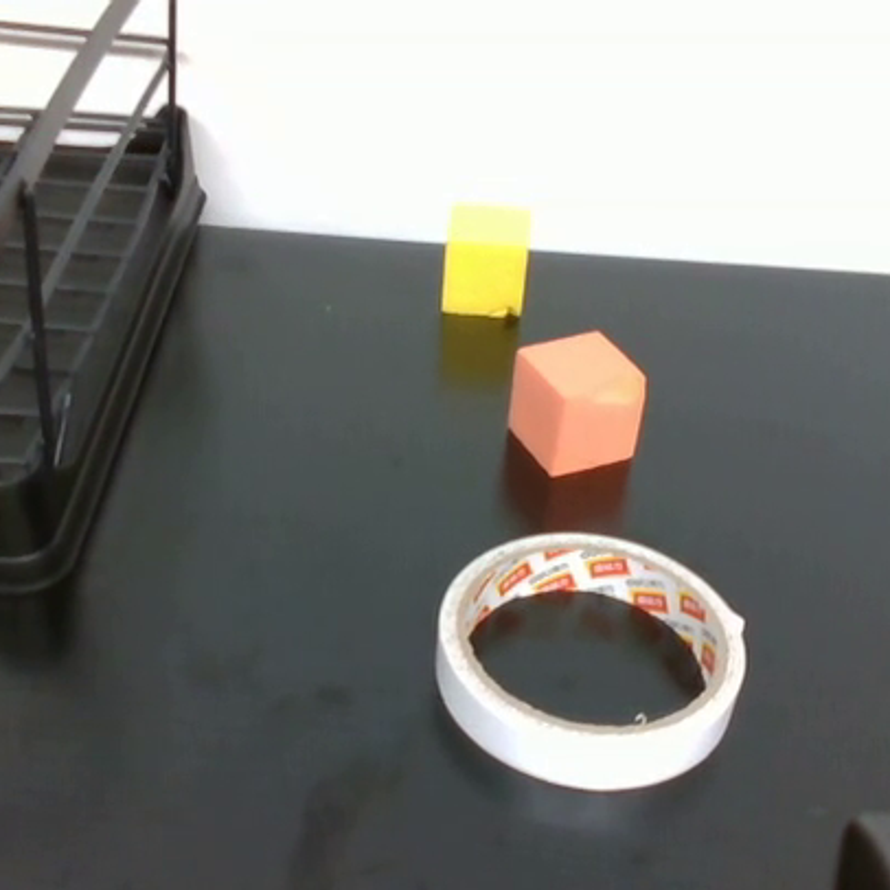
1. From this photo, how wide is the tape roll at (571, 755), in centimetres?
About 9.0 centimetres, judging by the image.
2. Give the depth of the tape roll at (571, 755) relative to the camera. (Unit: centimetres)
It's about 37.9 centimetres away.
